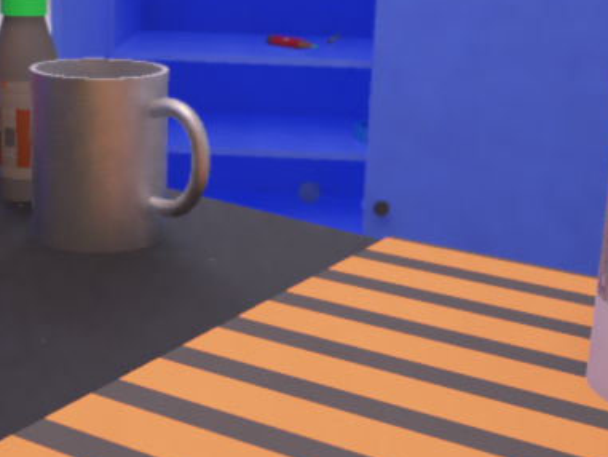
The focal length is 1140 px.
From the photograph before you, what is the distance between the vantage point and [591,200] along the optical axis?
196.0 cm

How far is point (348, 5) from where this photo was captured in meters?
2.199

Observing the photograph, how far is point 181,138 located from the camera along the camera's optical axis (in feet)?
6.604

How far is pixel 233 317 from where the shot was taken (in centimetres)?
55.1

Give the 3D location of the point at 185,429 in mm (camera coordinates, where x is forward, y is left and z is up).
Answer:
(432, 45, -76)

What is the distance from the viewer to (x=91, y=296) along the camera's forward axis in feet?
1.866

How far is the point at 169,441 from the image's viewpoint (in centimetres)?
42.2

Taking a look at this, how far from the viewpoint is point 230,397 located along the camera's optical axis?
46.2cm

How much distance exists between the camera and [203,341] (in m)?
0.518

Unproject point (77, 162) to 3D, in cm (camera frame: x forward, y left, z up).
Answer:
(62.3, 12.5, 3.7)

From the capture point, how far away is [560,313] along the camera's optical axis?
0.577 metres

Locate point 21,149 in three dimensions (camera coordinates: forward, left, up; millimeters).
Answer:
(725, 182, 51)
